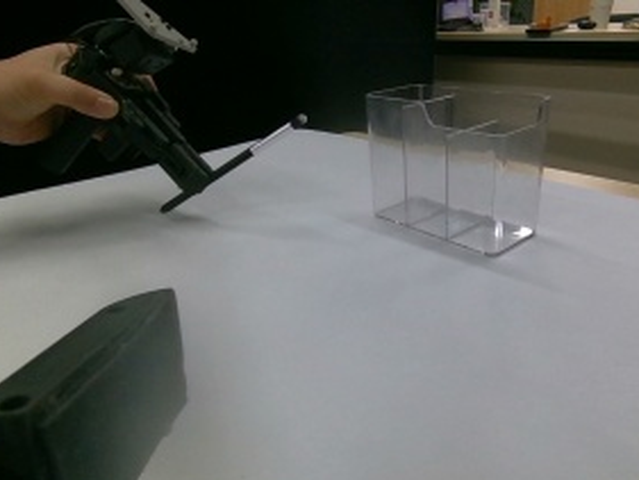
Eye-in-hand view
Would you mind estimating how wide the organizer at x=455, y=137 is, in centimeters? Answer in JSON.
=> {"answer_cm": 12.9}
